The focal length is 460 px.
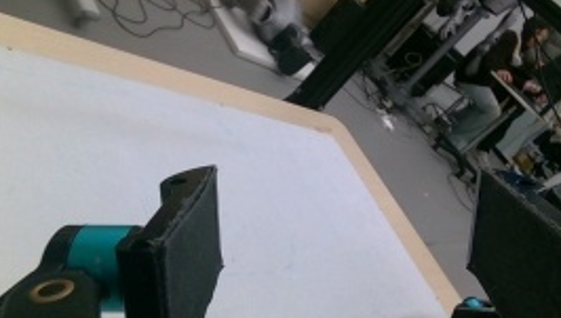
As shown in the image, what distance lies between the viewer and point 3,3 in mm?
1414

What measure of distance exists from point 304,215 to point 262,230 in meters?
0.071

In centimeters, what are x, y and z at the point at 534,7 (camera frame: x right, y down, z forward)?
(59.8, -35.7, 105.8)

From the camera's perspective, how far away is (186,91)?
47.2 centimetres

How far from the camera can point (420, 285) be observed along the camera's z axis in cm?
50.0

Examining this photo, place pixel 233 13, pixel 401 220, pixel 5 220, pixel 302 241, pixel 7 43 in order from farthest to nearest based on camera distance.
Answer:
pixel 233 13, pixel 401 220, pixel 302 241, pixel 7 43, pixel 5 220

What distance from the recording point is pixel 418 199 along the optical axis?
249.0 cm

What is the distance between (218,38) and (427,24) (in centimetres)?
194.2

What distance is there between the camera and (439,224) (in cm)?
242.3

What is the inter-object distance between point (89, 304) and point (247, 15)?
264.2cm

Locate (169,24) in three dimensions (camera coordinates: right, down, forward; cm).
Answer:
(-47.8, -58.6, 204.3)

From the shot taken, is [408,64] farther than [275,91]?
Yes

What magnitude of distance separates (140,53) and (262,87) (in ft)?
2.136

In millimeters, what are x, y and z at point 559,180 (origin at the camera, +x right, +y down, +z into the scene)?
(2158, 162, 3410)

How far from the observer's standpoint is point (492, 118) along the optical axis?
11.126 ft

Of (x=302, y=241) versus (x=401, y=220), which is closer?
(x=302, y=241)

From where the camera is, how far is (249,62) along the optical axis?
7.586ft

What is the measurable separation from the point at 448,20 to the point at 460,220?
159.3 centimetres

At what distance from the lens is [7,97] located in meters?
0.317

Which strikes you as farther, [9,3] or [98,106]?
[9,3]

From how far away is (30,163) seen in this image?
0.953 feet

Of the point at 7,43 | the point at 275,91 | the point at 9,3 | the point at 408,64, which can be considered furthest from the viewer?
the point at 408,64

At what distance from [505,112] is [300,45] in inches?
71.51
